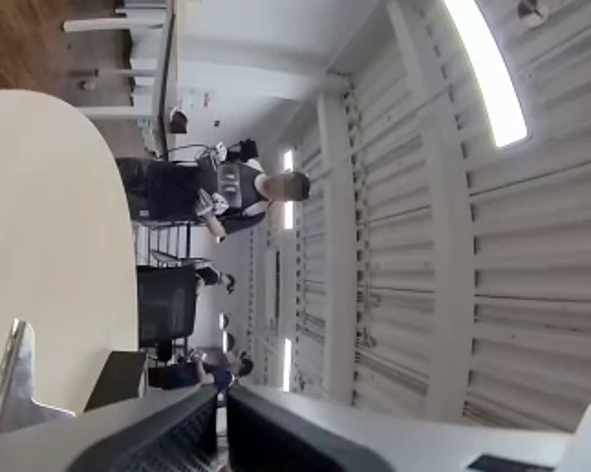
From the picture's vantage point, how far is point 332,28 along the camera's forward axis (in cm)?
260.6

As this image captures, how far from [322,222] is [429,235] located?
4.773ft

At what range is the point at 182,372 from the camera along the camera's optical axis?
2.316 meters

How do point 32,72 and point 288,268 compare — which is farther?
point 288,268

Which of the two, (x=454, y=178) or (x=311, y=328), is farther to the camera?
(x=311, y=328)

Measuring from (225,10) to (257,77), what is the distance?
0.903m

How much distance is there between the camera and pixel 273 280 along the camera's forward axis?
3972 millimetres

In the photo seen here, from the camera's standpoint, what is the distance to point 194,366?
2.362 meters

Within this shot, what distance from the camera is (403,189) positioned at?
2714 mm

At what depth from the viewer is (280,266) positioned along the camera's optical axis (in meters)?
3.939

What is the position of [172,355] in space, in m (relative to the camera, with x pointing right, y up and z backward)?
(-1.226, -1.274, -2.525)

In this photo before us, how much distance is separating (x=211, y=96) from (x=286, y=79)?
3.496ft

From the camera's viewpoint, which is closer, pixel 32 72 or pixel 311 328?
pixel 32 72

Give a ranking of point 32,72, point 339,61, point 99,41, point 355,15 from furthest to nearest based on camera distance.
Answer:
point 339,61, point 355,15, point 99,41, point 32,72

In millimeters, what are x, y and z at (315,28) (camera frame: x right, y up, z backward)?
(321, 2165, -2607)

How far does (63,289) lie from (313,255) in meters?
3.588

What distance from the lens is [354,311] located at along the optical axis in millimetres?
3213

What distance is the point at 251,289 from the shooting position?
3853 mm

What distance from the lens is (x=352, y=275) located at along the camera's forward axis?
10.681 ft

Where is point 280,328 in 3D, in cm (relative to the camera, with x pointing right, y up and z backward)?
(-17.5, -133.6, -391.3)

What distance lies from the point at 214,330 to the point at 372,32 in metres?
4.047

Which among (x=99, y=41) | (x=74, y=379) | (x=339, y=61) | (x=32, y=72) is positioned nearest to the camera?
(x=74, y=379)

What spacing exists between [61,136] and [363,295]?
10.625 feet
